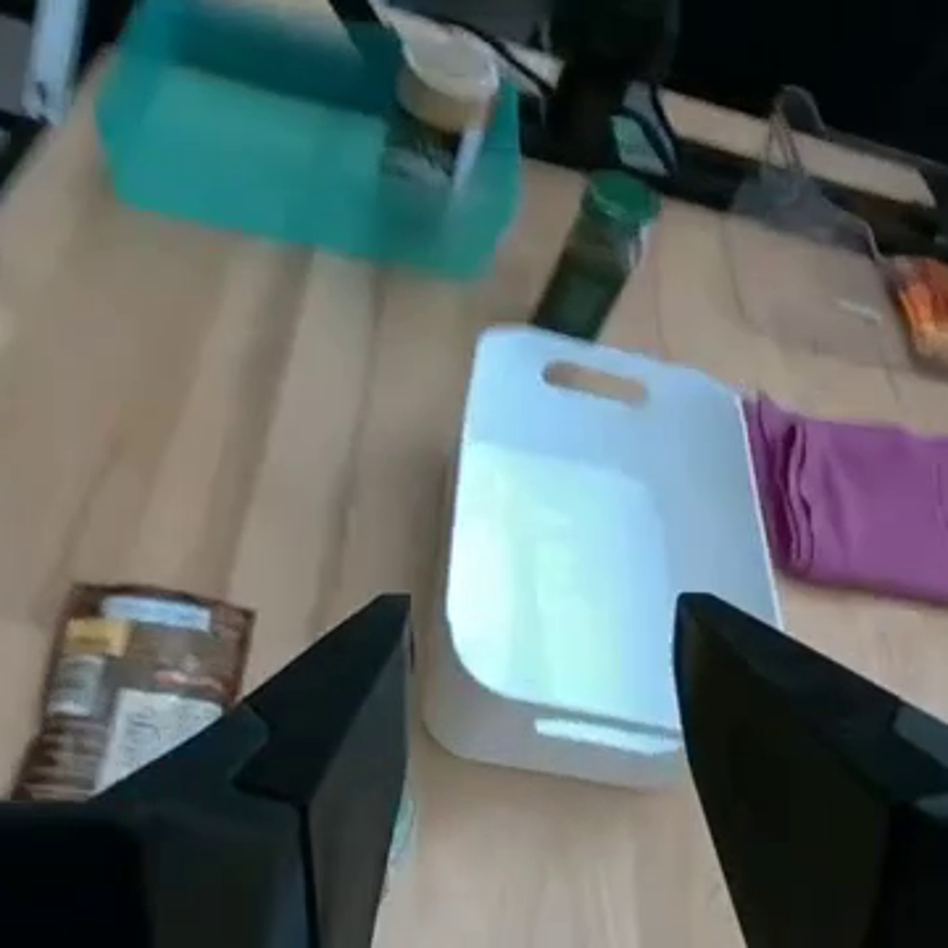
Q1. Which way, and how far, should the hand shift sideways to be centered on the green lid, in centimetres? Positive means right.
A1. 7.9

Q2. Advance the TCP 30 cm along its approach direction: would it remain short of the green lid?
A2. yes

